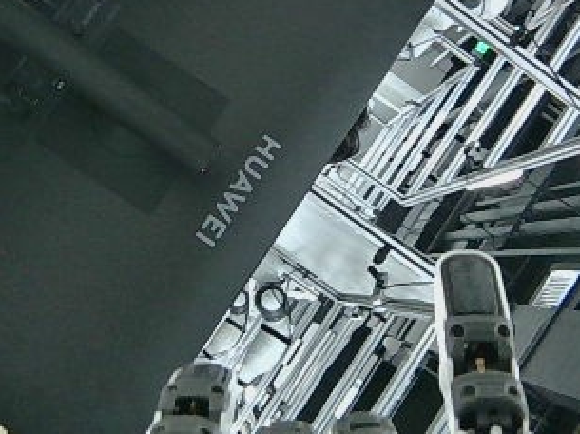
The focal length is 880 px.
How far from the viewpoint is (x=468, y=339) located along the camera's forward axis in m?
0.207

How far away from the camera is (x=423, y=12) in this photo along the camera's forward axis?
2.595ft

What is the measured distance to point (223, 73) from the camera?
770 millimetres

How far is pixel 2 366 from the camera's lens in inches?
29.07

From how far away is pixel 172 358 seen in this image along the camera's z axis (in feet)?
2.436

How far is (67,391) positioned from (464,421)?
59.3cm

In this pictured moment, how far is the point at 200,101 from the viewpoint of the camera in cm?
76.5

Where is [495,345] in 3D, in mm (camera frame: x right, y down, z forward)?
(48, 30, 207)

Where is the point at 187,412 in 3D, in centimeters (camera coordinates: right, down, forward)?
(-2.3, 4.4, 20.2)

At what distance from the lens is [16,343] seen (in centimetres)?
74.0

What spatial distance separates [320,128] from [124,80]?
0.574 ft

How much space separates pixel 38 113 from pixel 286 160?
0.217 m

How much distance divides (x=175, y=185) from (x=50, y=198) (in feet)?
0.350

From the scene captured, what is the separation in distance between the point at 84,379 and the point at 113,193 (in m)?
0.157

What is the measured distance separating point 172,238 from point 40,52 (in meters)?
0.185

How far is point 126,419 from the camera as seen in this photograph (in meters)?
0.737

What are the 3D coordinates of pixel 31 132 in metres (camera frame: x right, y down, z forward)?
(-0.222, -0.073, 0.761)

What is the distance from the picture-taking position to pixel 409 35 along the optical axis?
785 mm
